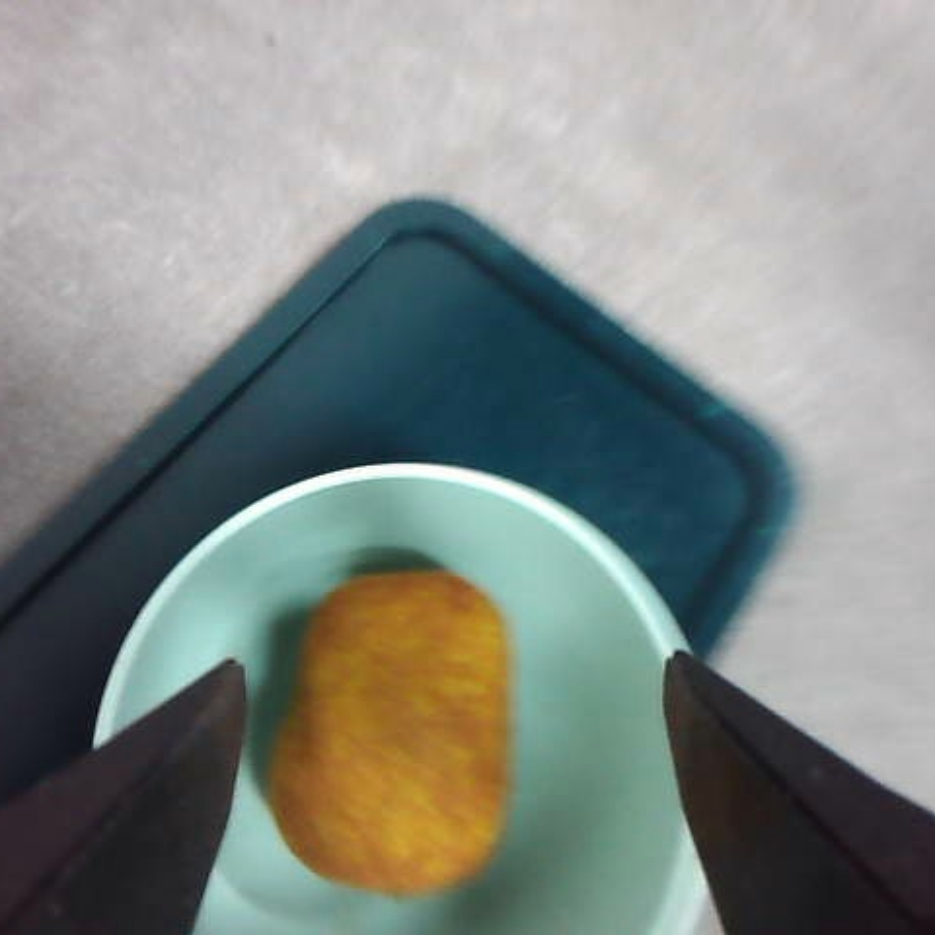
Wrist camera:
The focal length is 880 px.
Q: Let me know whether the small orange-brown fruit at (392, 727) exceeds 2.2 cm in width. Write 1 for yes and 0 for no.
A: 1
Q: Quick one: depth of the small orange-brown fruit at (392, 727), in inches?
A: 7.4 in
